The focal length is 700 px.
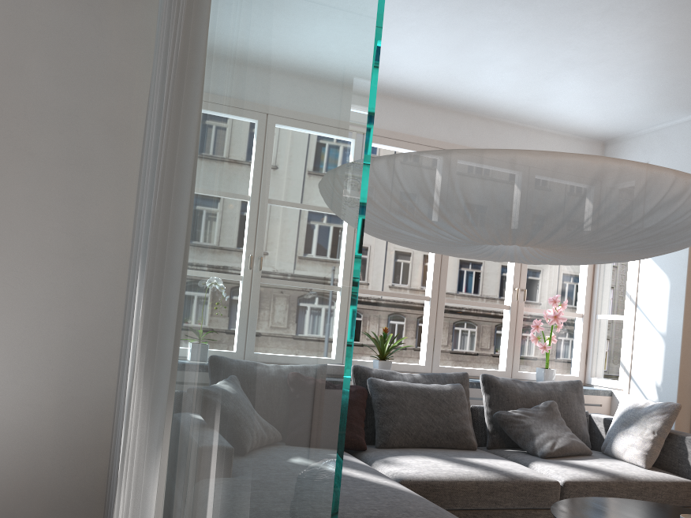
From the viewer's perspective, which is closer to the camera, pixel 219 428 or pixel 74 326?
pixel 219 428

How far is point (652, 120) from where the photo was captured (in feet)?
16.5

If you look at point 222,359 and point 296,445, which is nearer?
point 296,445

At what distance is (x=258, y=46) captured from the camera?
1512 millimetres

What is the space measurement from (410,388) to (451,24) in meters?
2.07

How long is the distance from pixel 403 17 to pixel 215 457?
2.97m

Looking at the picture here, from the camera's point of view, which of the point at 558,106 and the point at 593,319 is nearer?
the point at 558,106

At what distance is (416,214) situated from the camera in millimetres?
2228

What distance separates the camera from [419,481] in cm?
332

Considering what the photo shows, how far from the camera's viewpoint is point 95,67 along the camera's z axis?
3.48 meters

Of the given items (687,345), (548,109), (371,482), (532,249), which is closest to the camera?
(532,249)

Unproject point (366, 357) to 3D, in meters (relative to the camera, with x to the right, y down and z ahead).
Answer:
(1.64, 7.74, 54.30)

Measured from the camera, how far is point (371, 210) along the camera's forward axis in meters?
2.34

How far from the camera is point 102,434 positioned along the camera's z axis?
3376mm

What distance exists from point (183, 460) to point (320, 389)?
118 centimetres

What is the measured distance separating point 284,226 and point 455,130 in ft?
14.1

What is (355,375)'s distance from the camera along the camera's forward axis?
4237mm

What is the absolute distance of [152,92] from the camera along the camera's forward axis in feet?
9.86

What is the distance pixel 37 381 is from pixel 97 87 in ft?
4.71

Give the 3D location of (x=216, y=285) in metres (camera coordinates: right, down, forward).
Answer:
(-0.31, 0.06, 1.69)

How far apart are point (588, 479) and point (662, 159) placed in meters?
2.56

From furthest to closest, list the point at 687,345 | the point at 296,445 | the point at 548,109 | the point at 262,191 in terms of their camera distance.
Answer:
the point at 548,109 > the point at 687,345 > the point at 262,191 > the point at 296,445

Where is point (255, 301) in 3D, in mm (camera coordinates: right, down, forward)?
(-164, 78, 1273)
